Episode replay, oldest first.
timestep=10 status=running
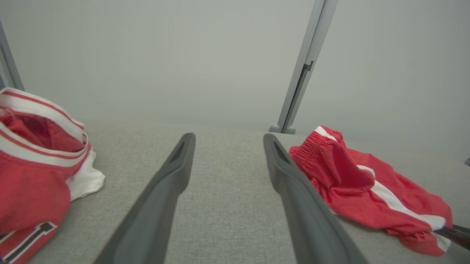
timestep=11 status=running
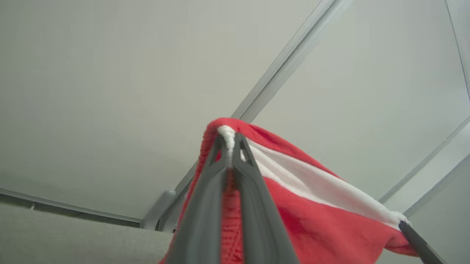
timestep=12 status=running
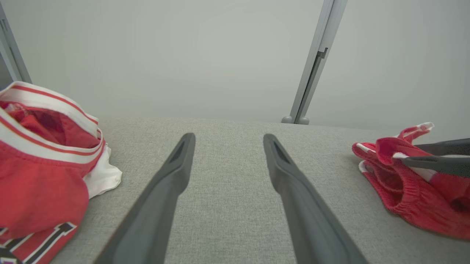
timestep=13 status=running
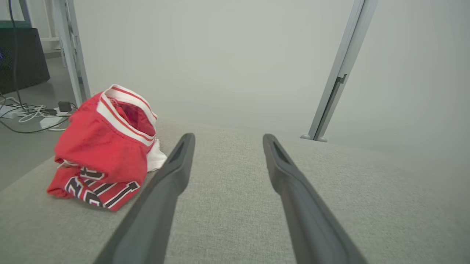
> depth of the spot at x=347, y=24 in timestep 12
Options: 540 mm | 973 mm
540 mm
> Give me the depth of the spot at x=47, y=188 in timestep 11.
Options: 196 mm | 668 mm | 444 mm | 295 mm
444 mm
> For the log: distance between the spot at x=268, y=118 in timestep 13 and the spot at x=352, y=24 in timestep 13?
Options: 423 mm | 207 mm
423 mm
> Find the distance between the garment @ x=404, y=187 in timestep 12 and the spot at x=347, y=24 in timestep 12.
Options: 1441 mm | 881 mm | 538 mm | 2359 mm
538 mm
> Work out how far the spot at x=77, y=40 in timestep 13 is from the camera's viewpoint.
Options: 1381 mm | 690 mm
690 mm
